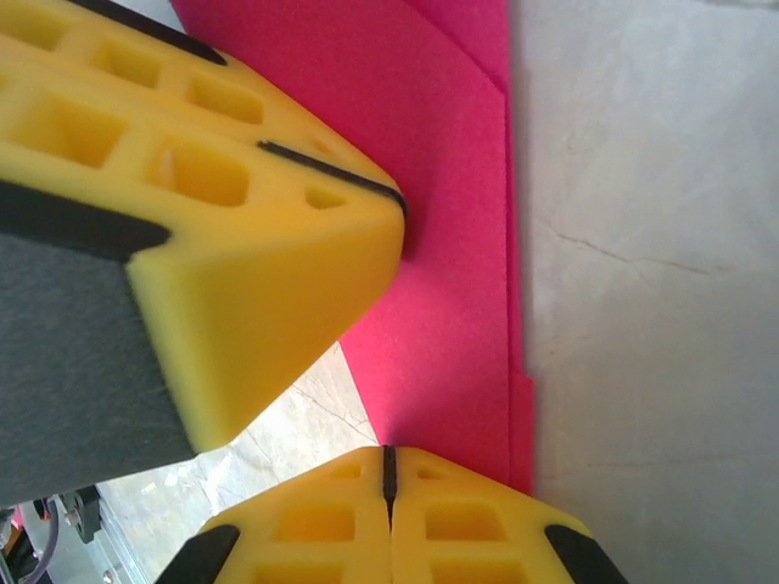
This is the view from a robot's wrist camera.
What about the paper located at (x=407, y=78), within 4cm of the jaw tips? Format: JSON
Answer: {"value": false}
